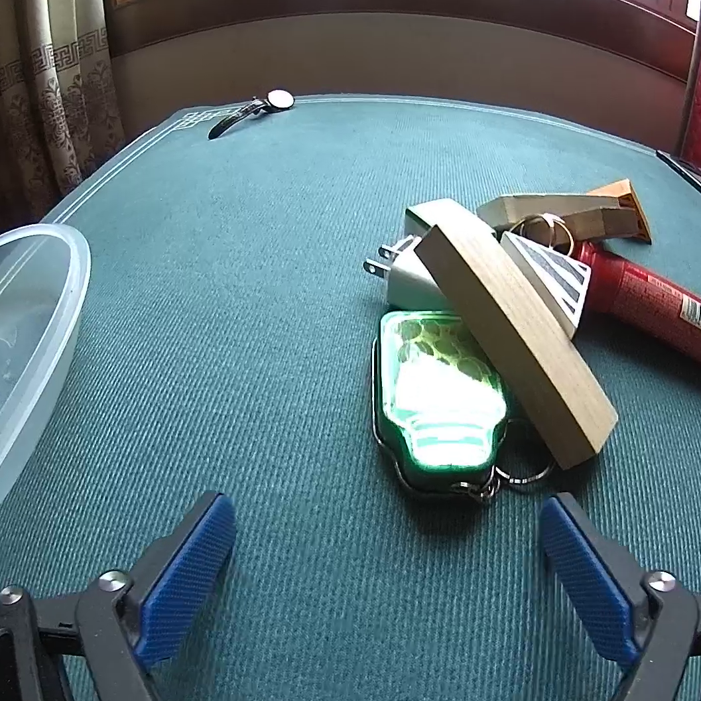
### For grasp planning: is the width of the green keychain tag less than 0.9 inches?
No.

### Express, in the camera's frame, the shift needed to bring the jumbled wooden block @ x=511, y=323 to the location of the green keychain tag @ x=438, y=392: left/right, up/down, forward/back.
Left 0.9 inches, then down 0.8 inches, then back 0.0 inches.

